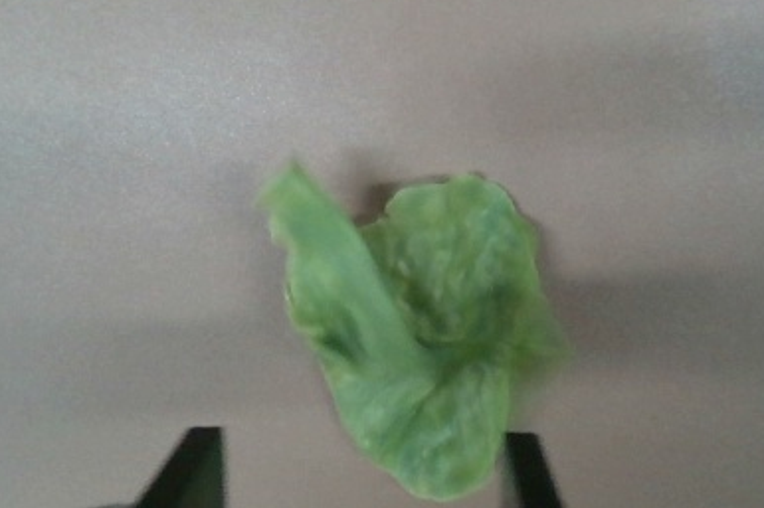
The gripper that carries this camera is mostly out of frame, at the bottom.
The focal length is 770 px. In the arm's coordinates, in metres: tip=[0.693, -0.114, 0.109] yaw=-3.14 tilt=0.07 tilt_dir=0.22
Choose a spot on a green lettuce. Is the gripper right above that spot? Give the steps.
Green lettuce: at (418, 309)
Spot straight below the gripper: (403, 341)
Gap right in the image ≈ 0.005 m
Gap up in the image ≈ 0.012 m
Image right, in the arm's axes = (cos(yaw), sin(yaw)) = (cos(-3.14), sin(-3.14)) = (-1.000, -0.002)
Image up, in the arm's axes = (-sin(yaw), cos(yaw)) = (0.002, -1.000)
Move = gap right × image right + gap up × image up = 0.005 × (-1.000, -0.002) + 0.012 × (0.002, -1.000) = (-0.005, -0.012) m
New position = tip + move = (0.693, -0.114) + (-0.005, -0.012) = (0.688, -0.126) m
Length of the move = √((-0.005)² + (-0.012)²) = 0.013 m
Lined up (within 0.02 m)? 0.013 < 0.02, so yes
